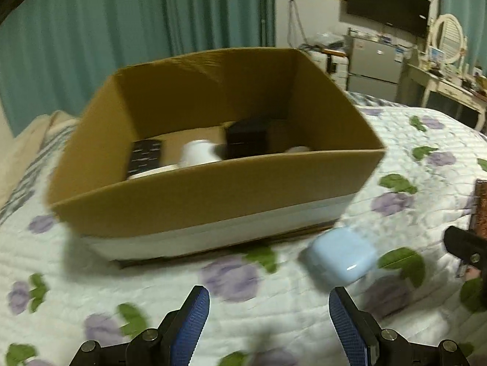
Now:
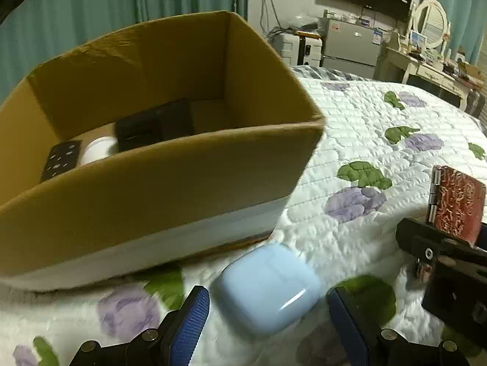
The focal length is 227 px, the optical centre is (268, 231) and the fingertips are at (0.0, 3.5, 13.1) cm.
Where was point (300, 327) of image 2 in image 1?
[362, 283]
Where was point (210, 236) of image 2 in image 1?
[290, 220]
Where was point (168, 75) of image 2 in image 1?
[245, 95]
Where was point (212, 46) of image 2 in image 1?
[281, 74]
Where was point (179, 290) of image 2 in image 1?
[273, 260]
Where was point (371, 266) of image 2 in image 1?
[408, 242]
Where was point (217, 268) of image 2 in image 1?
[299, 245]
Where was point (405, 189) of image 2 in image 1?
[427, 193]
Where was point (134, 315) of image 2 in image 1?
[235, 278]
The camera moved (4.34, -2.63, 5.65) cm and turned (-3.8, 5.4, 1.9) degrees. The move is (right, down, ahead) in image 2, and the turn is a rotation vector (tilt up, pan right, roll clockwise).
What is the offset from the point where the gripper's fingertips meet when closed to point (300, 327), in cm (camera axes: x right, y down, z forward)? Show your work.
Same point in image 1: (362, 283)
Lens distortion: small
With the camera's turn undone = (362, 283) rotated by (3.8, -5.4, -1.9) degrees = (338, 263)
Disparity in y = 263 − 327 = -64 px
Pixels from centre = 263 − 231 = 32 px
Depth = (focal length × move down − pixels from centre × move ahead) / disparity = (227 × (-2.63) − 32 × 5.65) / (-64) = (-597.01 − 180.8) / (-64) = -777.81 / (-64) = 12.2 cm
Right of the camera ≈ 1.9 cm
Down from the camera ≈ 5.5 cm
From the fingertips = (right, down, depth) − fingertips = (1.9, 5.5, 12.2) − (0.0, 3.5, 13.1) = (1.9, 2.0, -0.9) cm
Between the fingers? maybe
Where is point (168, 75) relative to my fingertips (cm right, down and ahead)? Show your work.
Same point in image 1: (245, 95)
Lens distortion: too large to triangulate
Estimated depth ≈ 17.3 cm
Right of the camera ≈ -10.1 cm
Down from the camera ≈ -15.9 cm
From the fingertips = (right, down, depth) − fingertips = (-10.1, -15.9, 17.3) − (0.0, 3.5, 13.1) = (-10.1, -19.4, 4.2) cm
Between the fingers? no
